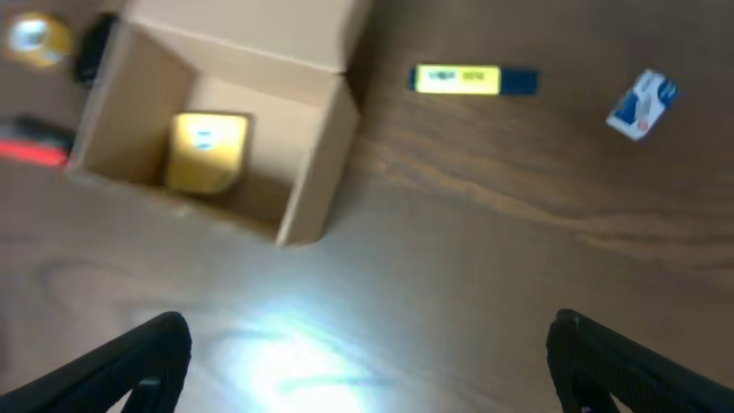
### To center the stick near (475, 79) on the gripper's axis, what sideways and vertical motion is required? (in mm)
right 102 millimeters / up 34 millimeters

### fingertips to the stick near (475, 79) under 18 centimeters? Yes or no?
no

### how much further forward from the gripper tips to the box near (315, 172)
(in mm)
206 millimeters

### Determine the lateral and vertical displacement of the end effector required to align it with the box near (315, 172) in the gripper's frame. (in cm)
left 4 centimeters / down 3 centimeters

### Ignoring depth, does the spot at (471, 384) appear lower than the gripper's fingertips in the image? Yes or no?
yes

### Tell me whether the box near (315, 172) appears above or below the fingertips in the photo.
above

